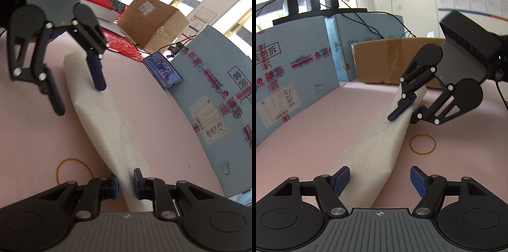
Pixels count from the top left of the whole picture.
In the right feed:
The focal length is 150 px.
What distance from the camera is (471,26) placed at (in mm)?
107

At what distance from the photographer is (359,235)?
4.2 cm

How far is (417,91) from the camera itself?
0.235m

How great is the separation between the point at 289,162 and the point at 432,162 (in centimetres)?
24.7

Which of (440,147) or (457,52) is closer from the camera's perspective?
(457,52)

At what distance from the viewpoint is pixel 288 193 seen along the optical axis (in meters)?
0.072

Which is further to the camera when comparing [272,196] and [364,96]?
[364,96]

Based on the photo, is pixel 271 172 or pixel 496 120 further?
pixel 496 120

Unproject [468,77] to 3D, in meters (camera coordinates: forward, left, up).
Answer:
(0.162, -0.117, 0.067)

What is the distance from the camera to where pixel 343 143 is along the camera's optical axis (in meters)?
0.249

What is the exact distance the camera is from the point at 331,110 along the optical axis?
358 millimetres

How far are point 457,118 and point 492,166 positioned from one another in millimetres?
130

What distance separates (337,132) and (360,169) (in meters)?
0.141

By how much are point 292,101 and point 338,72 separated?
24.9cm

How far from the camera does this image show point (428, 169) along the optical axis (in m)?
0.182

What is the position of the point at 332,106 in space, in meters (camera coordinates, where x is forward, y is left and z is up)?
(0.377, 0.136, 0.053)

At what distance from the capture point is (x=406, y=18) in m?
1.756
